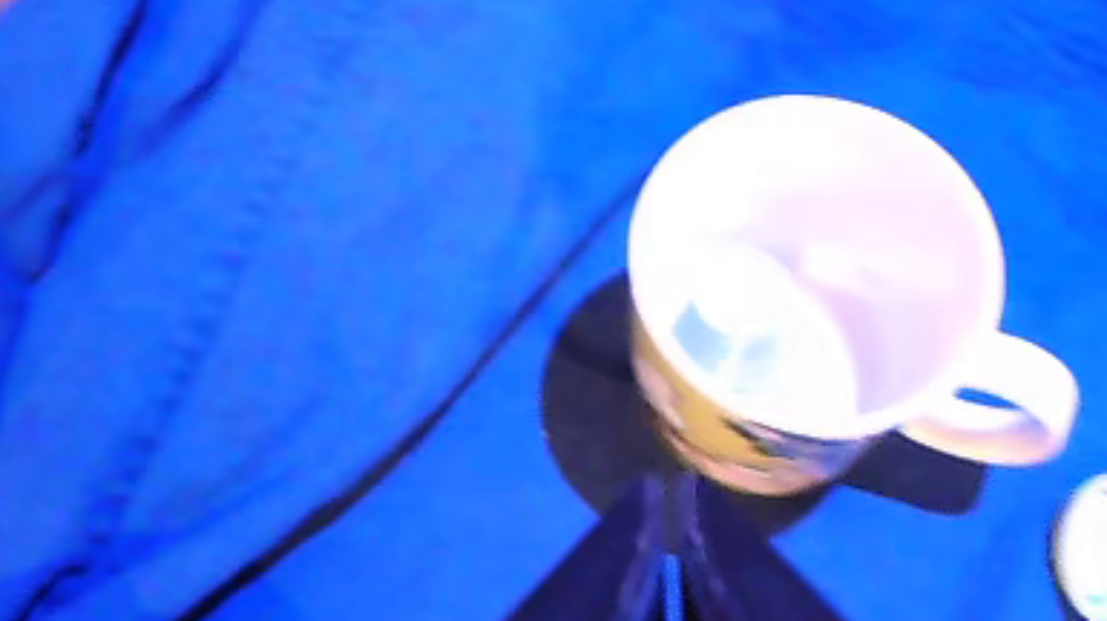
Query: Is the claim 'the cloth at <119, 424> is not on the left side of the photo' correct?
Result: No.
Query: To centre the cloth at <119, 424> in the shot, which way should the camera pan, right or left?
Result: Left.
